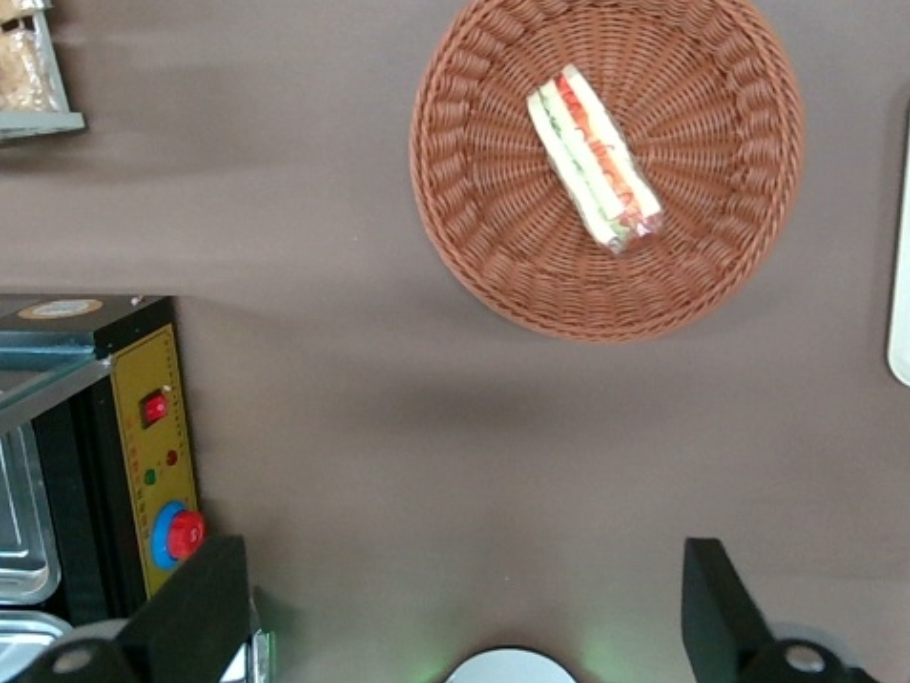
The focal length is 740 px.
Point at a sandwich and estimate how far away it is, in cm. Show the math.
Position in the image: (596, 159)
Edges: (560, 178), (624, 141)
Span in the image = √((624 − 560)² + (178 − 141)²) = 74 px
True span ≈ 5.2 cm
Depth = focal length × true span / span in the image = 740 × 5.2 / 74 = 52.0 cm
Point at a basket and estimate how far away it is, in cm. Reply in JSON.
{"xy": [485, 226], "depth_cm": 61.3}
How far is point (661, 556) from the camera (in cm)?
70.3
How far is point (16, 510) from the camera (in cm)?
61.7
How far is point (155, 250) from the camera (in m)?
0.66
